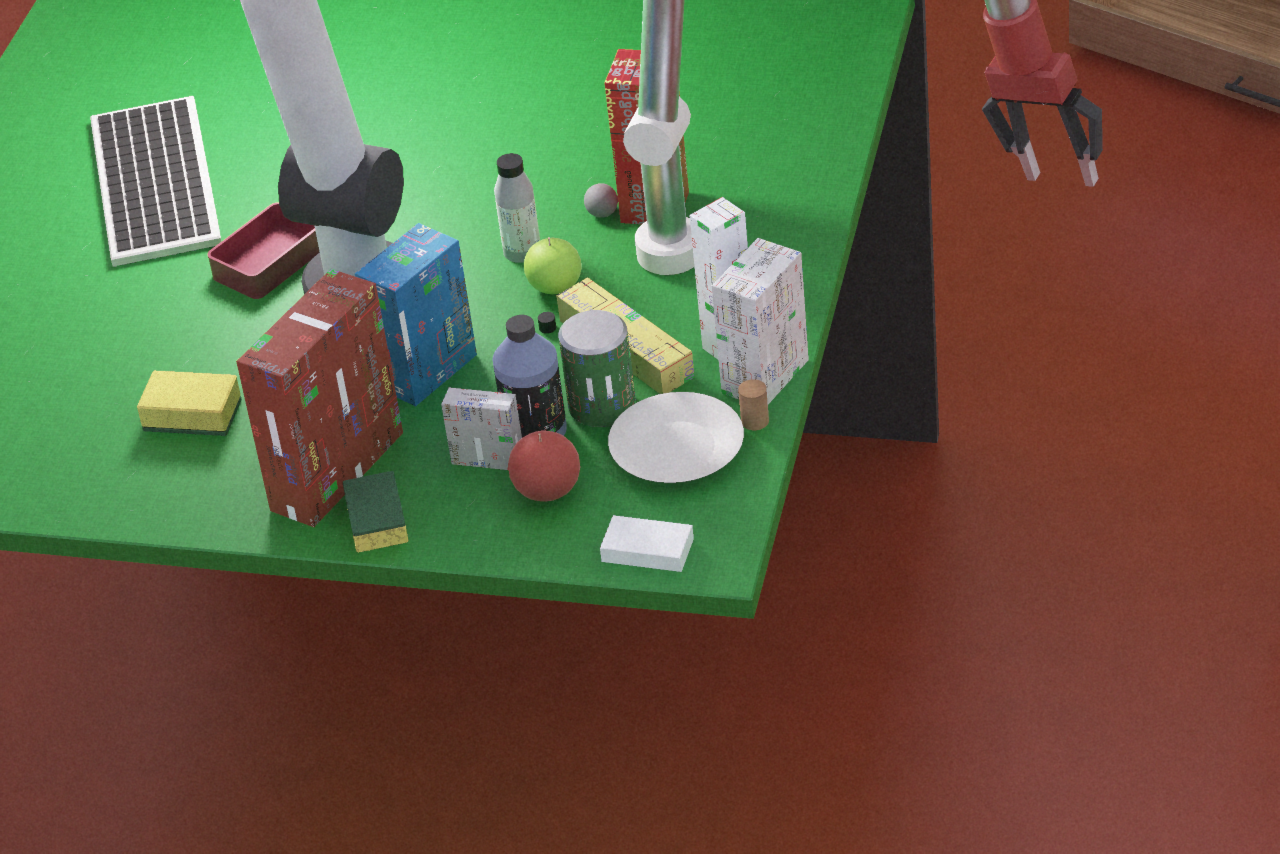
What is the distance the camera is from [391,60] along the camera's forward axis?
393.6 centimetres

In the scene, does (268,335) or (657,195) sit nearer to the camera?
(268,335)

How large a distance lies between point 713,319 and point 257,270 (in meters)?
0.575

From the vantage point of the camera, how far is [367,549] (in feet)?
10.686

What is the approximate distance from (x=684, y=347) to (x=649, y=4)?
0.373 m

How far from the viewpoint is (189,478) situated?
337.1cm

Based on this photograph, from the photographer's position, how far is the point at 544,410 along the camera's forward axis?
3324 millimetres

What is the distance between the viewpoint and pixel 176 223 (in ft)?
12.105

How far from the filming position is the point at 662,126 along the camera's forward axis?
3428 millimetres

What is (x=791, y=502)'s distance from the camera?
439.6cm

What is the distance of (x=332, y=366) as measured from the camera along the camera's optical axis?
10.605ft

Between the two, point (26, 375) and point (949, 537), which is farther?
point (949, 537)

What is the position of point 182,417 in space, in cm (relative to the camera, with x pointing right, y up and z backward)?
(-50.0, 1.0, -341.0)

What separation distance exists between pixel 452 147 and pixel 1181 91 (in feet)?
5.533

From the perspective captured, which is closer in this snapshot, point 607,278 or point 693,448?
point 693,448

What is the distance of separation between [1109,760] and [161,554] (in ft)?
4.363

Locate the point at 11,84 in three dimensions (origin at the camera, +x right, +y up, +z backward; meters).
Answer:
(-0.799, 0.436, -3.970)
